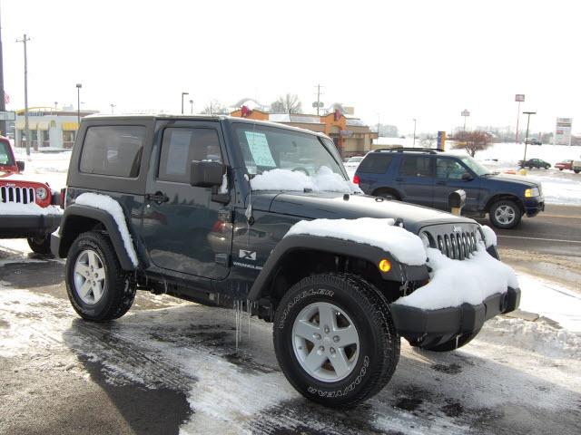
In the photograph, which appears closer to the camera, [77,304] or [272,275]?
[272,275]

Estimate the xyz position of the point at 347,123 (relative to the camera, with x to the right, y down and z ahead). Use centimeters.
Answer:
(701, -1161, 6838)

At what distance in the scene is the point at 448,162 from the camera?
13195 millimetres

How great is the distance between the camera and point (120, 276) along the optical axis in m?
5.04

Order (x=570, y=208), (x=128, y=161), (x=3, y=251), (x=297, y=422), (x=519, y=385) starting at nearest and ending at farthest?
1. (x=297, y=422)
2. (x=519, y=385)
3. (x=128, y=161)
4. (x=3, y=251)
5. (x=570, y=208)

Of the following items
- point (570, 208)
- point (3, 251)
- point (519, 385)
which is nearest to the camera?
point (519, 385)

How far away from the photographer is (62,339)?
15.6ft

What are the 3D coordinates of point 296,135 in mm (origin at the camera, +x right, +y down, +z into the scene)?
(53, -744, 5012)

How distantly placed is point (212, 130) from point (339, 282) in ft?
5.73

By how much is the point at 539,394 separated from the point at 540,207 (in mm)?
10236

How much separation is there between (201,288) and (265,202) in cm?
94

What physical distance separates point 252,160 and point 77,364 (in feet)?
6.76

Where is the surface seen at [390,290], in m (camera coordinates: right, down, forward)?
(0.70, 0.51, 3.84)

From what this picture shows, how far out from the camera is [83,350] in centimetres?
452

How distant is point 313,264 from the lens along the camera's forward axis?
409cm

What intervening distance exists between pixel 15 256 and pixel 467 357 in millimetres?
6945

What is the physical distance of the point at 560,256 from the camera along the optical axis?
391 inches

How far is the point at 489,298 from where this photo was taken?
3.70 metres

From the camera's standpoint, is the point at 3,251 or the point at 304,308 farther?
the point at 3,251

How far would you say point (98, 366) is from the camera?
13.7 feet

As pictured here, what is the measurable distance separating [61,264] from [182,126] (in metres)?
4.37

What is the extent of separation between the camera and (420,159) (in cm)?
1336
